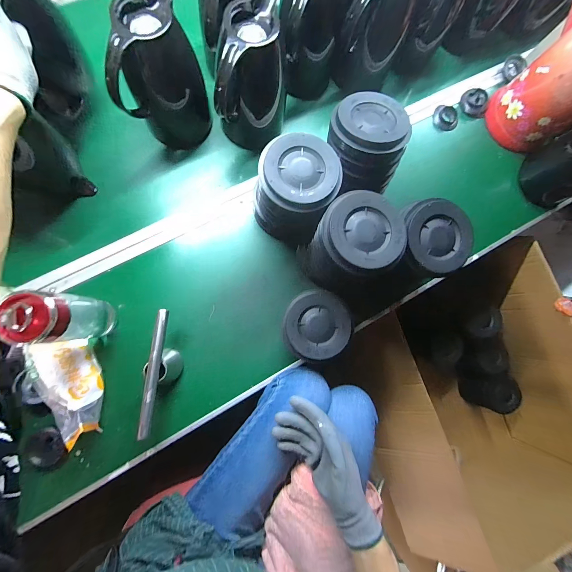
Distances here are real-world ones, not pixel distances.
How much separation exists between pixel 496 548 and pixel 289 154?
1550 mm

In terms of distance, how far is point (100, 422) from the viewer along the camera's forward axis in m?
0.47

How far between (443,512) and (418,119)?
900 millimetres

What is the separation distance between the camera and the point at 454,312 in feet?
2.94

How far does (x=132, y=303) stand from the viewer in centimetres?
50.2

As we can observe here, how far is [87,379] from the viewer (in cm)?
44.5

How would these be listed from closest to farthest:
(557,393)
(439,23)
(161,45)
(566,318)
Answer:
(161,45)
(439,23)
(566,318)
(557,393)

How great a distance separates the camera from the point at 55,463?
445 mm

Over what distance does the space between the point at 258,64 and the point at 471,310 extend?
863mm

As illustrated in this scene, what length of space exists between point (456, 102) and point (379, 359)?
620mm

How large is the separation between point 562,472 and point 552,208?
80.3 centimetres

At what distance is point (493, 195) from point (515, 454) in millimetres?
891

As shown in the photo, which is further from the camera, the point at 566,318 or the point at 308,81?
the point at 566,318

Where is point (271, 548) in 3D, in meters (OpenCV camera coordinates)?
(-0.024, 0.435, 0.449)

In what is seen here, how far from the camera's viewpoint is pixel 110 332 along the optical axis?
0.49 m

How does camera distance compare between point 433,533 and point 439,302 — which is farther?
point 439,302

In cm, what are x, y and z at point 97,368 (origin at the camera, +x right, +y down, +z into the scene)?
(-32.1, 14.1, 45.9)

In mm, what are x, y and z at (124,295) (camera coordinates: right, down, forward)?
(-299, 18, 499)

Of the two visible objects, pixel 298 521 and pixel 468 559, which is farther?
pixel 468 559

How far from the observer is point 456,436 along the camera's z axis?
1.05m

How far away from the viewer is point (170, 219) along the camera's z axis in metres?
0.56

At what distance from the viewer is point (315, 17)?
1.475 feet

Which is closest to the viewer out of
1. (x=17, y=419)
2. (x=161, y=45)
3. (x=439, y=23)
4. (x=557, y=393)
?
(x=161, y=45)
